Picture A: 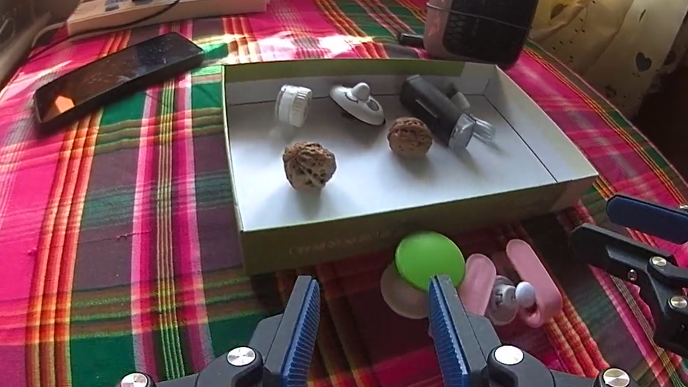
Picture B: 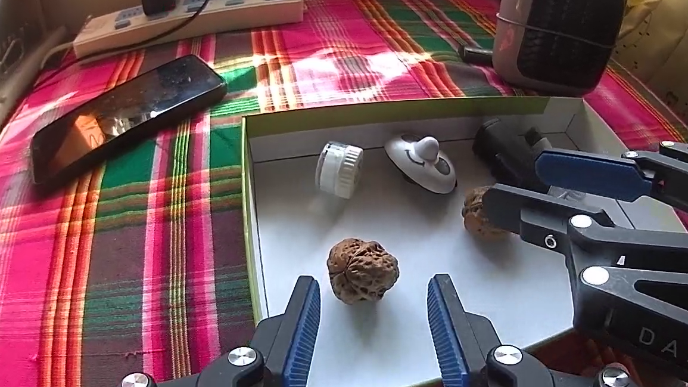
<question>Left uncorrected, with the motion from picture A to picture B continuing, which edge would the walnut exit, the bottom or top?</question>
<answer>bottom</answer>
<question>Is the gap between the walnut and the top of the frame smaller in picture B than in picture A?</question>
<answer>no</answer>
